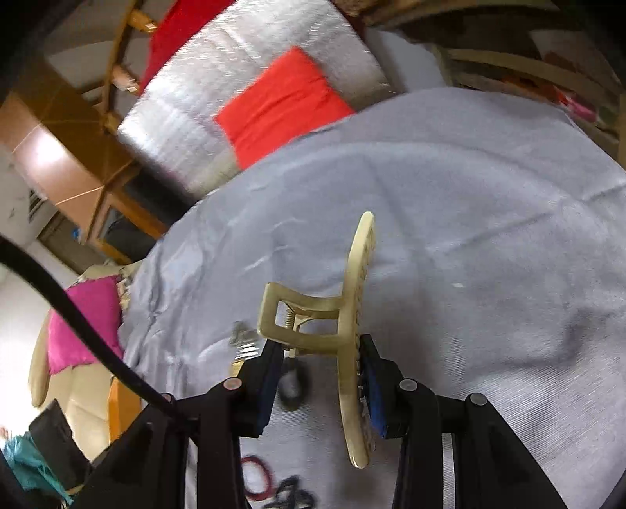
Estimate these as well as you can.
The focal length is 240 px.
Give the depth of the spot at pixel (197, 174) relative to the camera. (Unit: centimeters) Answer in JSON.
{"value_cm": 91}
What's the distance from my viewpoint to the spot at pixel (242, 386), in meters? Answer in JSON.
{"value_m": 0.08}
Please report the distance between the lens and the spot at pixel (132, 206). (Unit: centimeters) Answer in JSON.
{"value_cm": 76}
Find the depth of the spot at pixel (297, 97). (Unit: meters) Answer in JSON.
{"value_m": 0.56}
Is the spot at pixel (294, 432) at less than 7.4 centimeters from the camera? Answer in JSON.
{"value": false}
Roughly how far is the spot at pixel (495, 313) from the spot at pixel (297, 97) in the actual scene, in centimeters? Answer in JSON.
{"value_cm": 72}
